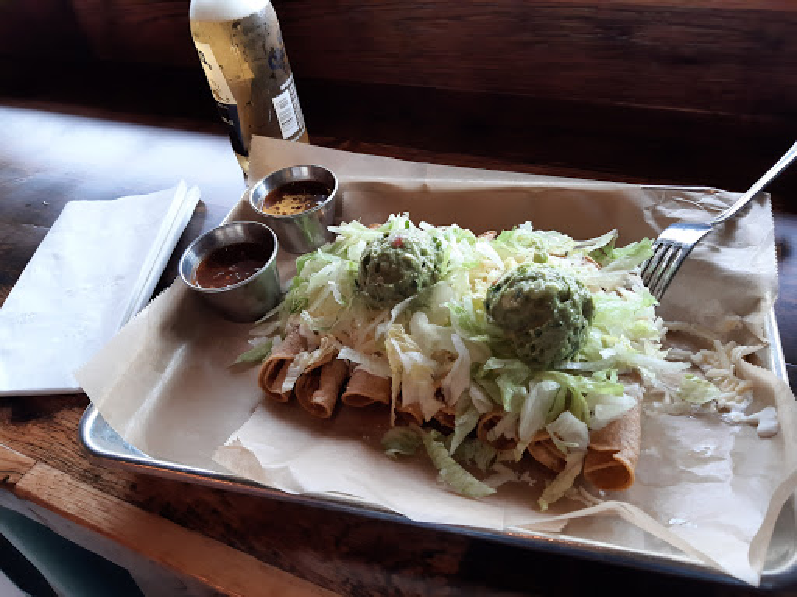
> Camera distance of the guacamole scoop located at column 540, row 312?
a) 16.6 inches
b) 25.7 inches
a)
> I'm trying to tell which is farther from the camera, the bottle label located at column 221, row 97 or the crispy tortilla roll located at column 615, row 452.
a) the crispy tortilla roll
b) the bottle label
b)
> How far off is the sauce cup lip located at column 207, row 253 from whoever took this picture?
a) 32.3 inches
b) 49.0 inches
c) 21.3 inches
c)
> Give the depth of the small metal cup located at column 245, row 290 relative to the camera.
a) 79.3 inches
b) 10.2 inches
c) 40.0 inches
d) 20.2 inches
d)
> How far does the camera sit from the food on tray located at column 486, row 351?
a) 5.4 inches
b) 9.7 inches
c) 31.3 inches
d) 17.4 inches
d)
